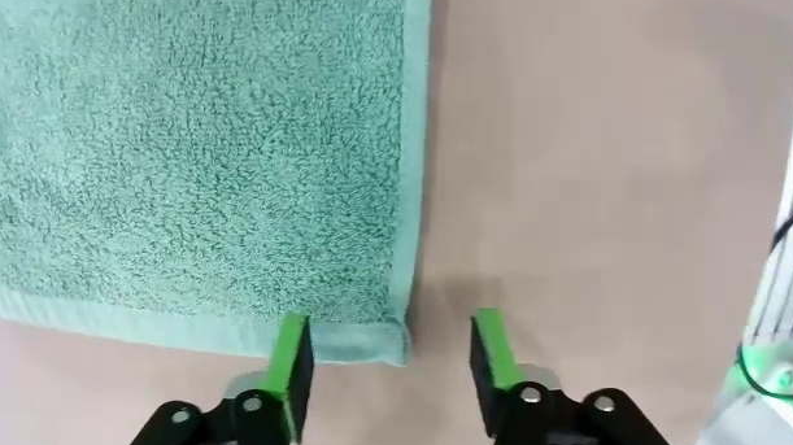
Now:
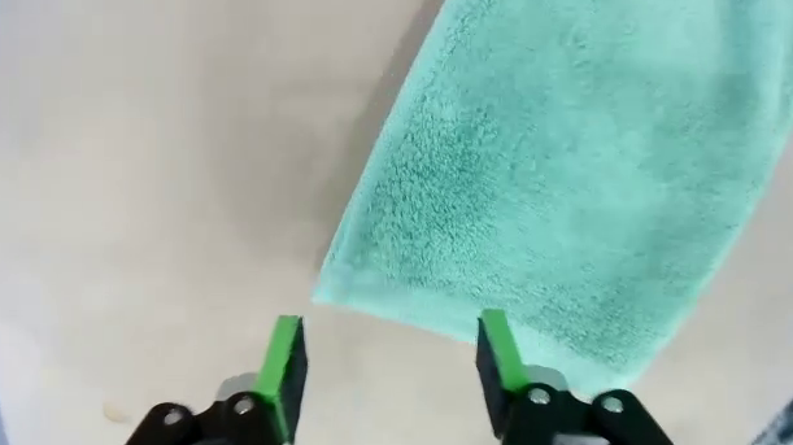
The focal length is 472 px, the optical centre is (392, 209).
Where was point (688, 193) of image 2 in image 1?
[72, 94]
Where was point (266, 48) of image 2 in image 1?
out of view
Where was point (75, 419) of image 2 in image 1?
out of view
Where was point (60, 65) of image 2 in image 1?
out of view
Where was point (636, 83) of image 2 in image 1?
out of view
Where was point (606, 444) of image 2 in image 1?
on the gripper
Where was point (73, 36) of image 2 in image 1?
out of view
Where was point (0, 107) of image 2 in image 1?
out of view
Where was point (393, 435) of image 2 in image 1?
out of view
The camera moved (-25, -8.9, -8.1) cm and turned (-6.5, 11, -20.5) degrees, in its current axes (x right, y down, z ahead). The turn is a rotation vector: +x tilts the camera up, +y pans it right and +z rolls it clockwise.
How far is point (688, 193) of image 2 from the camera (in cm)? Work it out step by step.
In image 1: (72, 94)
Lens distortion: too large to triangulate
Estimated depth ≈ 18.8 cm
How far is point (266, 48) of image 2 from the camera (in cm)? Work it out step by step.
In image 1: out of view, so can't triangulate
Estimated depth ≈ 15.7 cm
